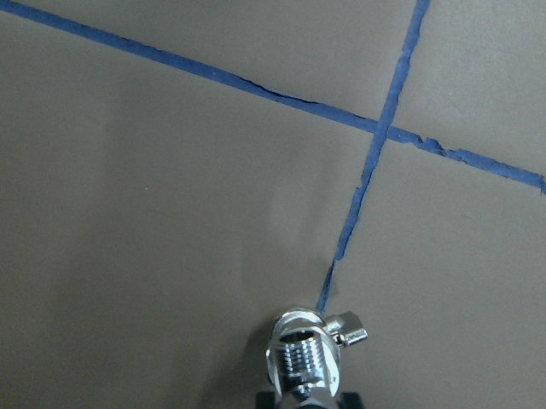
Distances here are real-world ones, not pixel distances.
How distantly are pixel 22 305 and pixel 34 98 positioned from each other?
16.0cm

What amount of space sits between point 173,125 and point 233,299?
0.459 feet

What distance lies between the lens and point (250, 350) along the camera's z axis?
0.296 m

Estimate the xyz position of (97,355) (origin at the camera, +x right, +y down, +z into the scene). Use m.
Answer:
(-0.133, 0.116, 0.298)

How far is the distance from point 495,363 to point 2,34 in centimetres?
45.3

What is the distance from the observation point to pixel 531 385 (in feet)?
0.952

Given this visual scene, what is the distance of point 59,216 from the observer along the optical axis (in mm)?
302

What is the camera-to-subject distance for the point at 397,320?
11.56 inches

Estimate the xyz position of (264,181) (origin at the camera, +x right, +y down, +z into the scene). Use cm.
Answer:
(-0.7, -1.7, 29.9)

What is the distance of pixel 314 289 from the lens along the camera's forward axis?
0.970 ft

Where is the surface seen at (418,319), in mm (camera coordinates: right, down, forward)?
(107, 86, 293)

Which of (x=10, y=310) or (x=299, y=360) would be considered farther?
(x=10, y=310)

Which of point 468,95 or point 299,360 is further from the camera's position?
point 468,95

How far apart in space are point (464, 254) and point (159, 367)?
24.4 centimetres

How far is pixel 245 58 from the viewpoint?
0.302 meters

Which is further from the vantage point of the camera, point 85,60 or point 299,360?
point 85,60

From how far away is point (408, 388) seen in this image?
0.958 ft

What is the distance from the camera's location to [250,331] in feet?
0.971

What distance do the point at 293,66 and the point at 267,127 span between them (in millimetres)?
51

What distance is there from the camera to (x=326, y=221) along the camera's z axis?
0.297 metres

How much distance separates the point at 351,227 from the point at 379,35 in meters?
0.148
